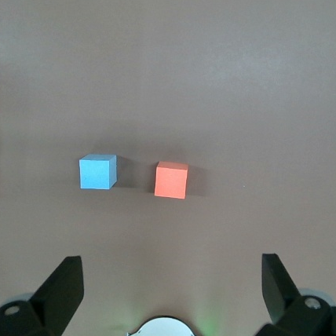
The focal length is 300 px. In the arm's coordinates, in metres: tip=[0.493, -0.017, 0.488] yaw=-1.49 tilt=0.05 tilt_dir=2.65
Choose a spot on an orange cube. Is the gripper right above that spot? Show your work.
Orange cube: at (170, 179)
Where the gripper would land: (191, 141)
Gap right in the image ≈ -0.040 m
Gap up in the image ≈ -0.068 m
Image right, in the arm's axes = (cos(yaw), sin(yaw)) = (cos(-1.49), sin(-1.49)) = (0.081, -0.997)
Image up, in the arm's axes = (-sin(yaw), cos(yaw)) = (0.997, 0.081)
Move = gap right · image right + gap up · image up = -0.040 · (0.081, -0.997) + (-0.068) · (0.997, 0.081) = (-0.071, 0.034) m
Target = tip + move = (0.493, -0.017) + (-0.071, 0.034) = (0.422, 0.017) m
Distance to move = √((-0.071)² + 0.034²) = 0.079 m
Lined up (within 0.02 m)? 0.079 ≥ 0.02, so no
